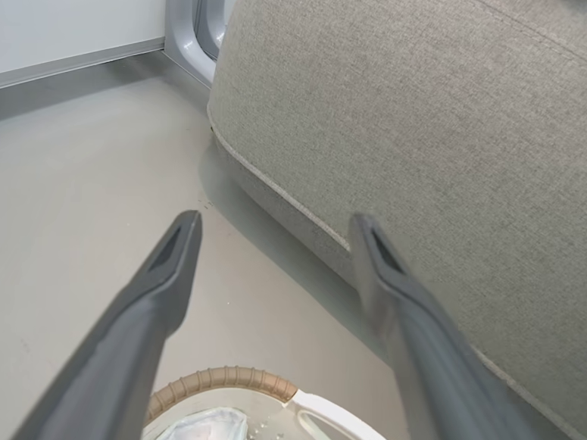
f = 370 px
[request] Tell me how far into the scene the seat at pixel (500, 171) sits, measured from the camera.
[reply] The range from the camera to the seat at pixel (500, 171) is 10.1 inches.
[request] How much distance separates the camera from the spot at pixel (529, 259)?
[reply] Seen from the camera, the spot at pixel (529, 259) lies at a depth of 10.5 inches.
[request] Of the spot at pixel (169, 157) and the spot at pixel (455, 251), which is a longer way from the camera?
[reply] When the spot at pixel (169, 157) and the spot at pixel (455, 251) are compared by camera distance, the farther is the spot at pixel (169, 157).
[request] what depth is the spot at pixel (576, 158) at
[reply] The spot at pixel (576, 158) appears at a camera distance of 9.3 inches.
[request] Farther one, the spot at pixel (469, 32) or the spot at pixel (94, 142)?
[reply] Measured from the camera, the farther of the spot at pixel (469, 32) and the spot at pixel (94, 142) is the spot at pixel (94, 142).
[request] What is the distance between the camera and the spot at pixel (81, 71)?
[reply] The camera sees the spot at pixel (81, 71) at a depth of 22.7 inches.
